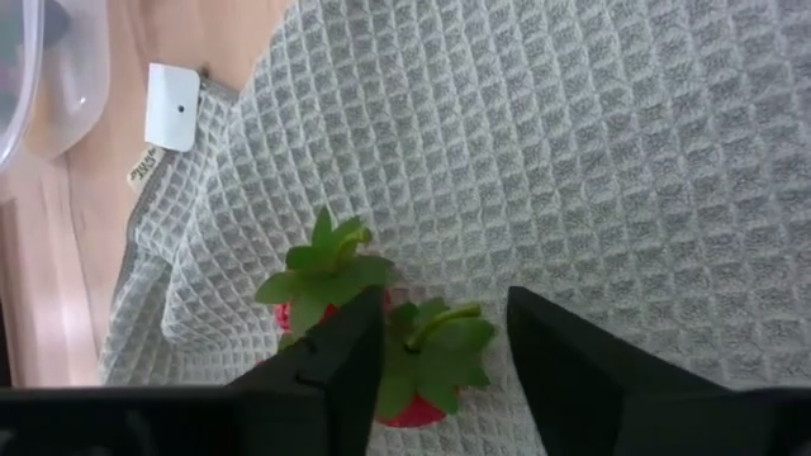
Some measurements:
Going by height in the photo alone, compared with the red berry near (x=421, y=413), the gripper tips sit higher.
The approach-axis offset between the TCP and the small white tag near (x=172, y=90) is 9.1cm.
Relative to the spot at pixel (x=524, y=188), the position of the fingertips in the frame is lower.
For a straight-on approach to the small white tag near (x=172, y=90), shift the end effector 11.3cm to the left and 5.3cm up.
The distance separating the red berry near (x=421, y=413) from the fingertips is 2.9cm.
